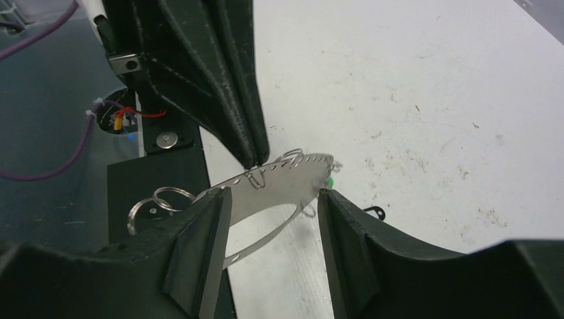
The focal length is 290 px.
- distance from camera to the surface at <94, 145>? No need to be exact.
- Maybe 42 centimeters.
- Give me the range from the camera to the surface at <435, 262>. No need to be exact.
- It's roughly 4 centimeters from the lens.
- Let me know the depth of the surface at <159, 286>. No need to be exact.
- Estimated at 6 centimeters.
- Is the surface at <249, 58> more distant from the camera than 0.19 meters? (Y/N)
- N
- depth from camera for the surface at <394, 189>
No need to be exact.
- About 40 centimeters from the camera.
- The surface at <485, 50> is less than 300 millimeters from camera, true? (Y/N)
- N
